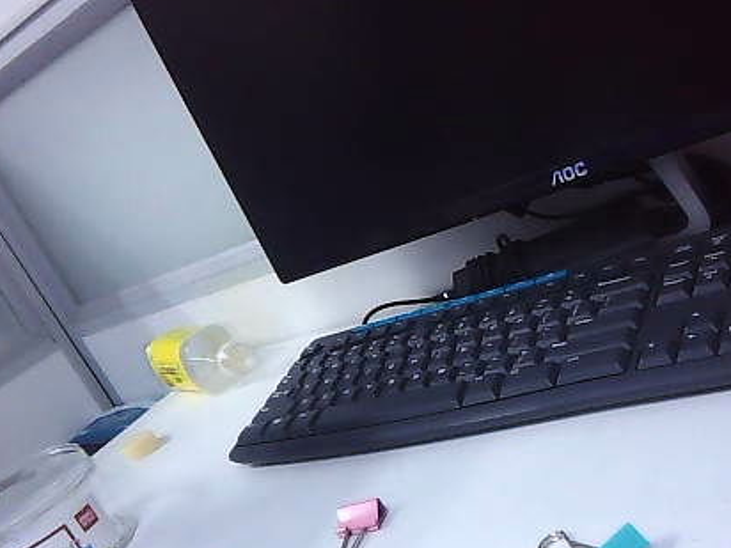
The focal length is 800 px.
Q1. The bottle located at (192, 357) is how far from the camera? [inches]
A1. ~28.2 inches

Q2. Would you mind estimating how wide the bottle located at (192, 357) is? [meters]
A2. ~0.058 meters

